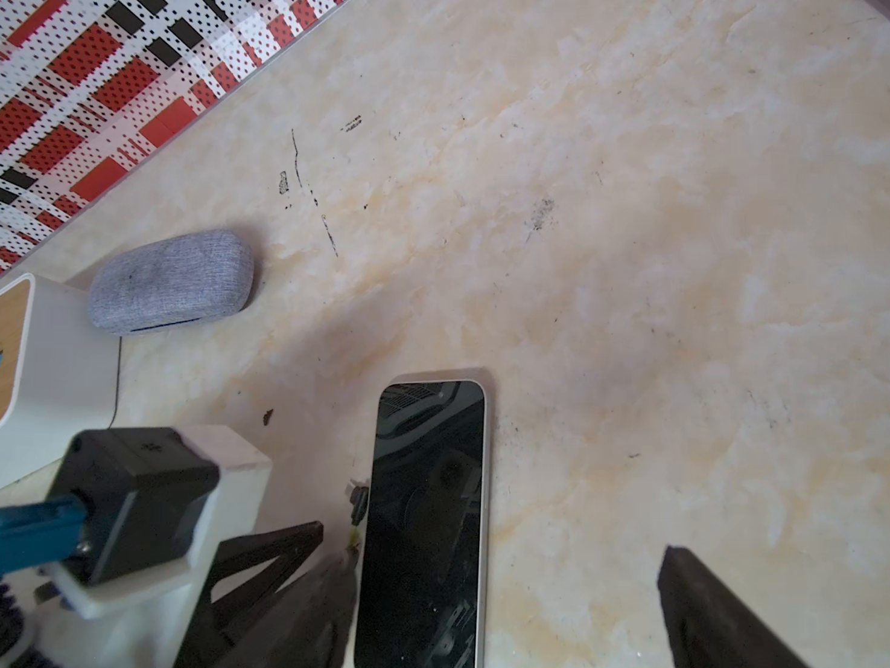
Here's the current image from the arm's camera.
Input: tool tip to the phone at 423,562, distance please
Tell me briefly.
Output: The phone at 423,562 lies roughly 13.8 cm from the fingertips.
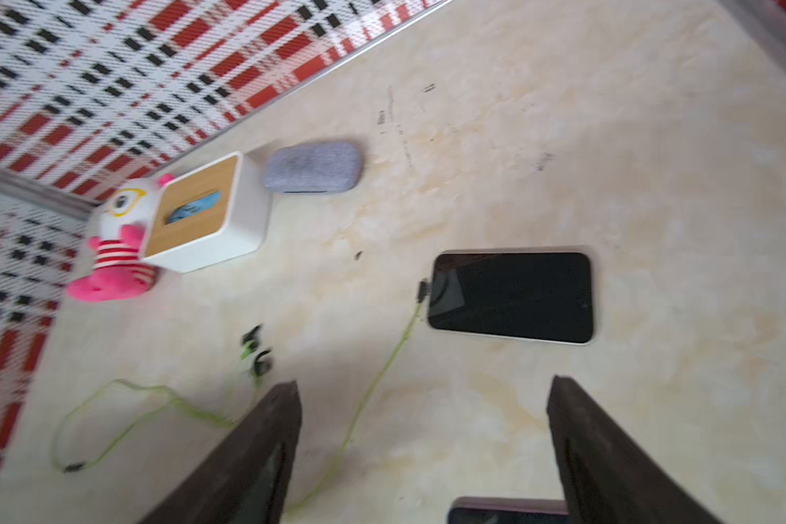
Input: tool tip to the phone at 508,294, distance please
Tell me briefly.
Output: The phone at 508,294 lies roughly 23.2 cm from the fingertips.
